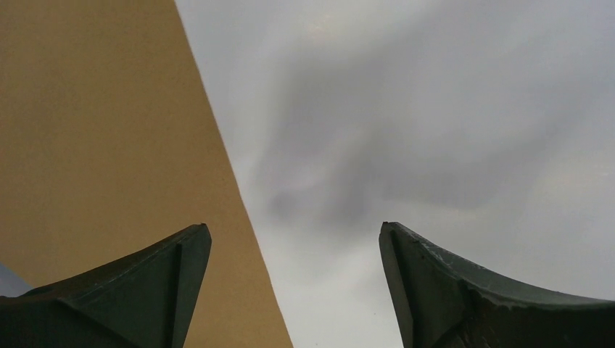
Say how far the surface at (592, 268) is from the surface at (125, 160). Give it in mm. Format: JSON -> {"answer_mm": 293}
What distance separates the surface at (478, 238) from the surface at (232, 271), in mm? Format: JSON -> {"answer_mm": 164}
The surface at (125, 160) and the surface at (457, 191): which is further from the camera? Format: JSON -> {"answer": "surface at (125, 160)"}
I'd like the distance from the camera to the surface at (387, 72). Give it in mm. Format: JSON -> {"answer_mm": 158}
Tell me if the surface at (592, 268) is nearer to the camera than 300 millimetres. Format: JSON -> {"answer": true}
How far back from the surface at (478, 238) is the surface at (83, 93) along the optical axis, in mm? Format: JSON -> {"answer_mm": 36}
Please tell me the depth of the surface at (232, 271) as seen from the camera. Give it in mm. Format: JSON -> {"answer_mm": 227}
